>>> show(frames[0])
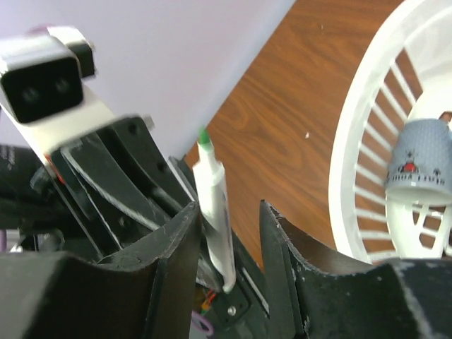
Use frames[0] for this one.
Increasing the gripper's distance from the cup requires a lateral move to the left.
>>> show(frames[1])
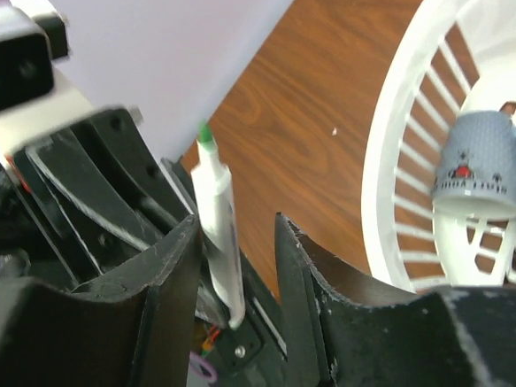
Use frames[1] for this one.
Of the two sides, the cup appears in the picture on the right.
